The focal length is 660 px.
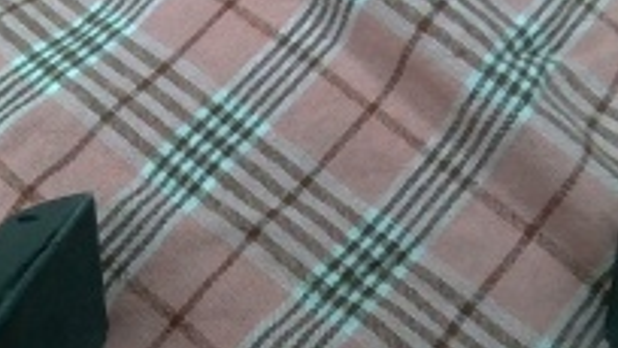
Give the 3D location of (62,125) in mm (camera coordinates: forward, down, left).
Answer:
(128, -10, 49)

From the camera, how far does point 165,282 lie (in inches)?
4.42

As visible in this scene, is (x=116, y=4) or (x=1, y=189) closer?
(x=1, y=189)

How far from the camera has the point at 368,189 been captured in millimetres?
122

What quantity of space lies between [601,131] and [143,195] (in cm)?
8.3

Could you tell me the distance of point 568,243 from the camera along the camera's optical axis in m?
0.111

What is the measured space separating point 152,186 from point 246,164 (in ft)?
0.059

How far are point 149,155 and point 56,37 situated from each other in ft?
0.135

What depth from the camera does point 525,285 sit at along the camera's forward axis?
0.361 feet

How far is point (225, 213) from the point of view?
11.9cm

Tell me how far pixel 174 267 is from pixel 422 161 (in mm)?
49

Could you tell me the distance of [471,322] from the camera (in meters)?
0.108

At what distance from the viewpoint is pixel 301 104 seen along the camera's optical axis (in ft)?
0.429

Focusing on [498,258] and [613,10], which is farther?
[613,10]

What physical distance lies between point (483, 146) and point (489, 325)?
32 millimetres

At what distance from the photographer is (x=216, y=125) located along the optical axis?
12.8 cm

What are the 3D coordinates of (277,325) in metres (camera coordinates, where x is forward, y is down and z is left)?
(0.108, 0.025, 0.005)

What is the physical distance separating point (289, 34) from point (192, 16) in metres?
0.023

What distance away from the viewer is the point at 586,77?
12.7 centimetres

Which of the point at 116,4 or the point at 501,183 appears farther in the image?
the point at 116,4

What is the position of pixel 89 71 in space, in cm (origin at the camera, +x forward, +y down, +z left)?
(13.7, -2.2, 4.6)
